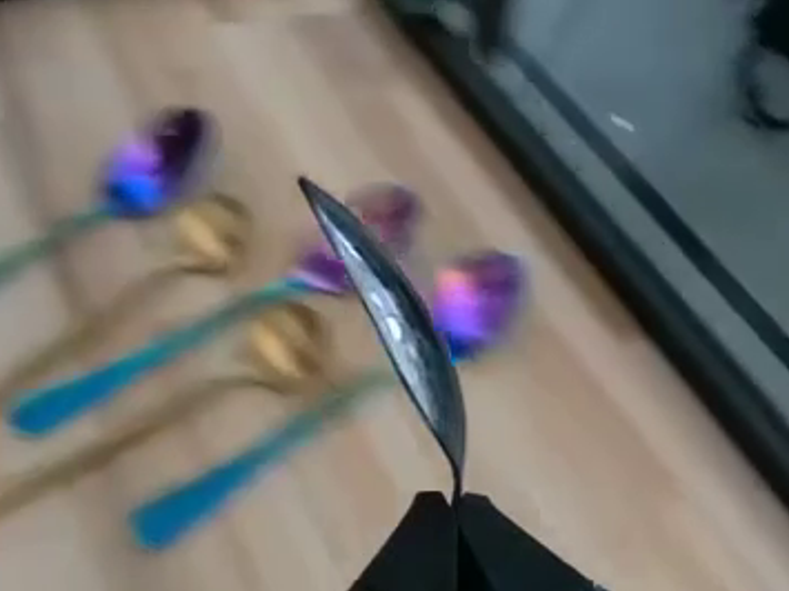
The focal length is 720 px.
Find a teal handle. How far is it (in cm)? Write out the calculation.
Location: (58, 403)
Opposite edges: (12, 426), (294, 285)
Apparent span = √((294 - 12)² + (426 - 285)²) = 315 px
Actual span ≈ 13.7 cm
Depth = focal length · actual span / apparent span = 720 · 13.7 / 315 = 31.3 cm
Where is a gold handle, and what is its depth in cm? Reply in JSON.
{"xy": [158, 418], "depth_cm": 30.1}
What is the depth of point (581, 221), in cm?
38.2
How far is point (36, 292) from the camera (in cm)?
32.5
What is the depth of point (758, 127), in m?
1.828
